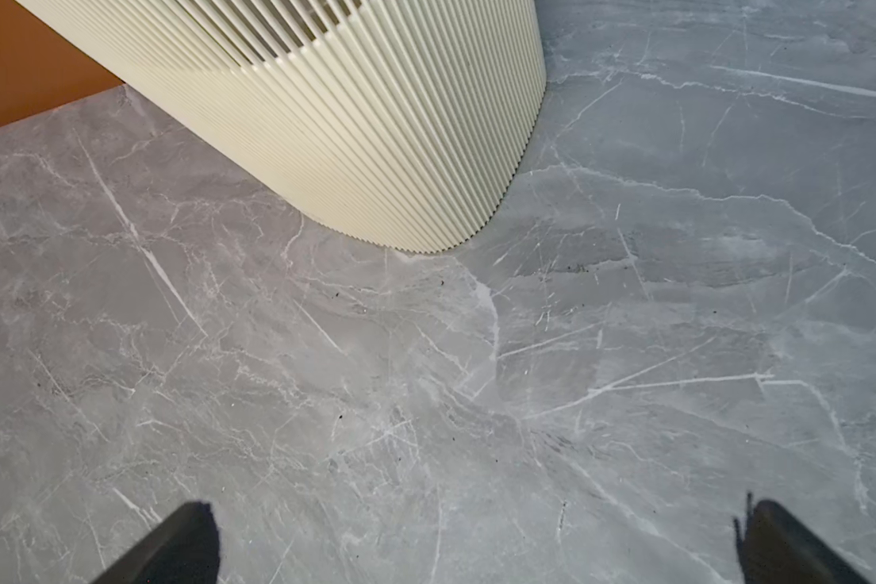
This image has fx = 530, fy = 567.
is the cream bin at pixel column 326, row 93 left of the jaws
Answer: yes
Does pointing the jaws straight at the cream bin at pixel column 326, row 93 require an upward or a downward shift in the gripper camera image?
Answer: up
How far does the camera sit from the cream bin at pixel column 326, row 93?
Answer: 23.8cm
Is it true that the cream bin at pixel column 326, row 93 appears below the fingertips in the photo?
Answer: no
